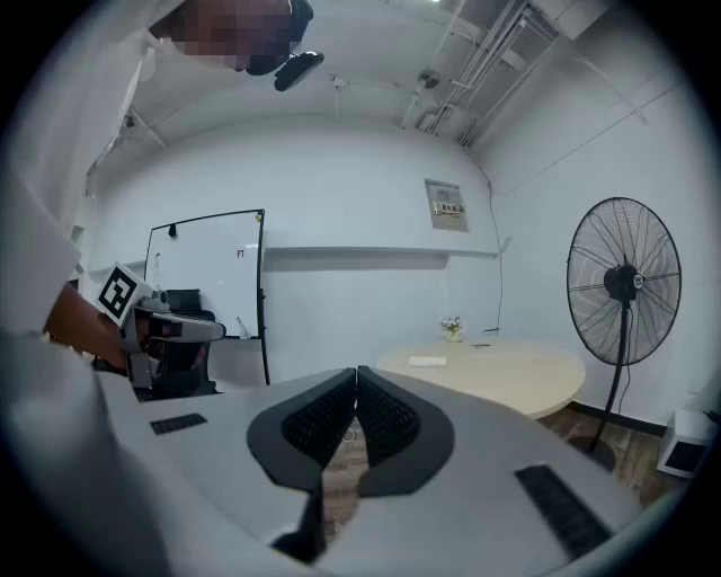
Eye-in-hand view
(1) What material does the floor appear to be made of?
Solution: Wood or wood-look planks
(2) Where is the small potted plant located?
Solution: The small potted plant is on the pale, rounded table.
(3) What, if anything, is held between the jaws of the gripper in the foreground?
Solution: Nothing
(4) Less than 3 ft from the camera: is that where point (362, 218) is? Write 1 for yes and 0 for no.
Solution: 0
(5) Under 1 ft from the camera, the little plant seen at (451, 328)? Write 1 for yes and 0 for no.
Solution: 0
